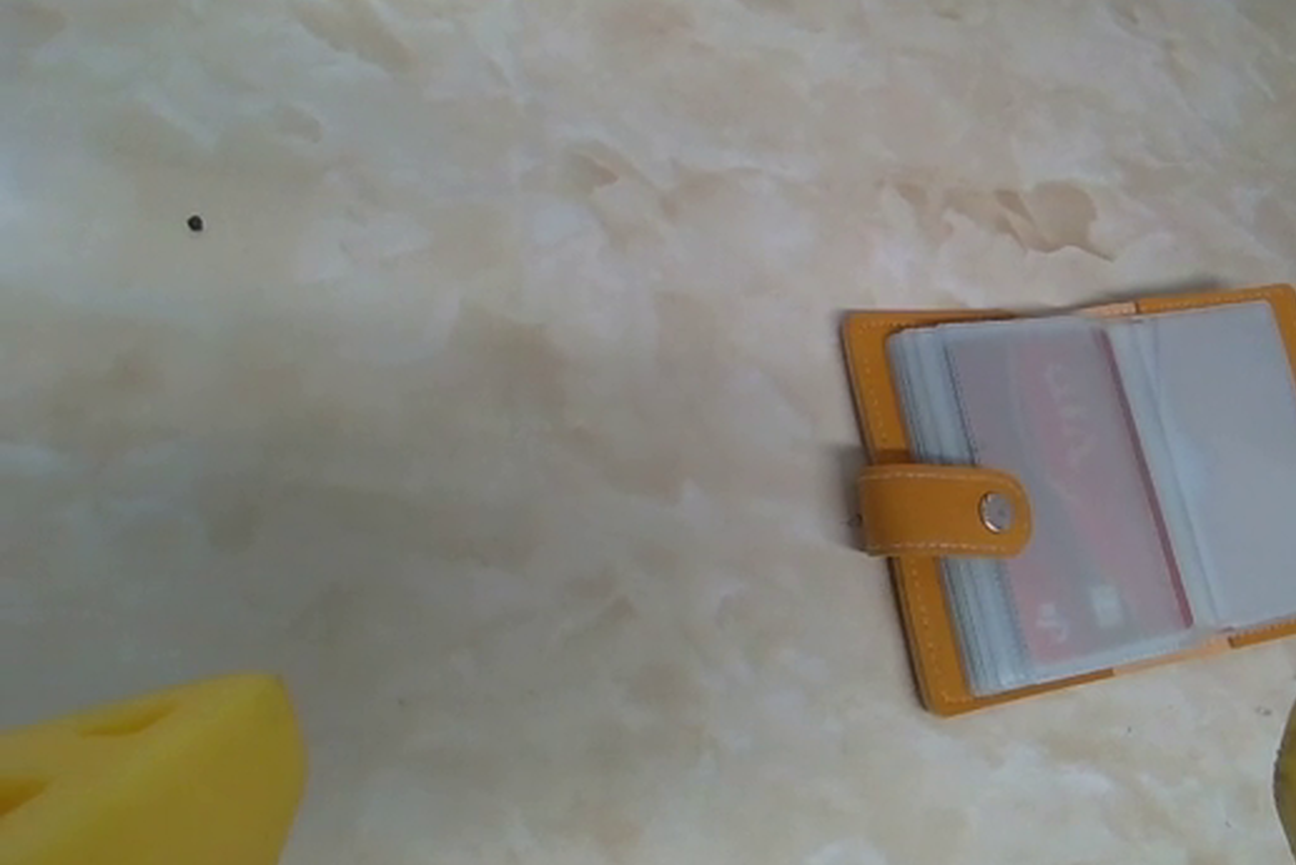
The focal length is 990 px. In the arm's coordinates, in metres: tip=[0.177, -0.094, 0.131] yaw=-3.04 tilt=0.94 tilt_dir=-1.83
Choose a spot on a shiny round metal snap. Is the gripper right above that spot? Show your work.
Shiny round metal snap: pixel (996, 512)
Spot straight below the gripper: (526, 758)
Offset right in the picture ≈ 0.101 m
Offset up in the picture ≈ 0.057 m
Picture right, in the arm's axes = (cos(yaw), sin(yaw)) = (cos(-3.04), sin(-3.04)) = (-0.995, -0.101)
Picture up, in the arm's axes = (-sin(yaw), cos(yaw)) = (0.101, -0.995)
Move = offset right · picture right + offset up · picture up = 0.101 · (-0.995, -0.101) + 0.057 · (0.101, -0.995) = (-0.095, -0.067) m
Target = tip + move = (0.177, -0.094) + (-0.095, -0.067) = (0.082, -0.161) m
Length of the move = √((-0.095)² + (-0.067)²) = 0.116 m
Lined up (within 0.02 m)? 0.116 ≥ 0.02, so no
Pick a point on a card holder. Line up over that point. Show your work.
Card holder: pixel (1237, 590)
Spot straight below the gripper: (526, 758)
Offset right in the picture ≈ 0.184 m
Offset up in the picture ≈ 0.046 m
Picture right, in the arm's axes = (cos(yaw), sin(yaw)) = (cos(-3.04), sin(-3.04)) = (-0.995, -0.101)
Picture up, in the arm's axes = (-sin(yaw), cos(yaw)) = (0.101, -0.995)
Move = offset right · picture right + offset up · picture up = 0.184 · (-0.995, -0.101) + 0.046 · (0.101, -0.995) = (-0.178, -0.064) m
Target = tip + move = (0.177, -0.094) + (-0.178, -0.064) = (-0.001, -0.158) m
Length of the move = √((-0.178)² + (-0.064)²) = 0.189 m
Lined up to begin with (within 0.02 m)? 0.189 ≥ 0.02, so no
